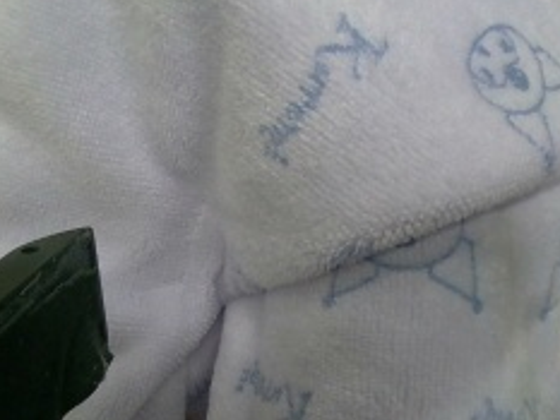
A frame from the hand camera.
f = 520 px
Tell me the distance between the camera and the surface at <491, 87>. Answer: 7.9 centimeters
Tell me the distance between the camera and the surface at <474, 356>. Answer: 7.7 centimeters
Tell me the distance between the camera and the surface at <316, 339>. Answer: 7.9 centimeters
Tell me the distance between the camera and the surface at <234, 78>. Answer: 8.0 centimeters
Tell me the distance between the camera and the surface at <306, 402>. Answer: 7.9 centimeters
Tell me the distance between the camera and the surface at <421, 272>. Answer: 7.6 centimeters
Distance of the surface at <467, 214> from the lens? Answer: 7.6 centimeters
